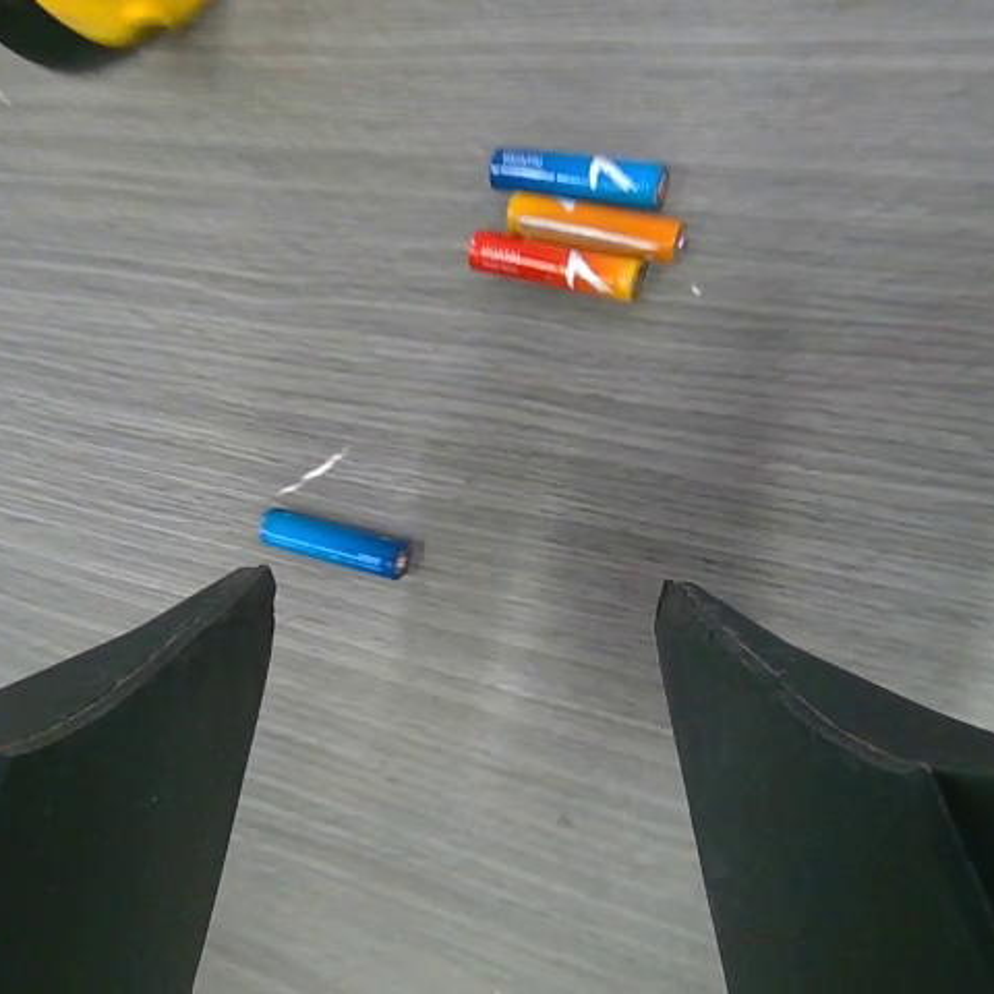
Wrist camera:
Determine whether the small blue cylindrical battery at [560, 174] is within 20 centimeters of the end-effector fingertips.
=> yes
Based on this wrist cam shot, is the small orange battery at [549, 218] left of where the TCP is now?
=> no
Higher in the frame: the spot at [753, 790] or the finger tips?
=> the finger tips
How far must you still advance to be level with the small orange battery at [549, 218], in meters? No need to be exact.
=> approx. 0.09 meters
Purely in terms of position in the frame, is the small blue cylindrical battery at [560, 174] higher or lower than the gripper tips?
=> higher
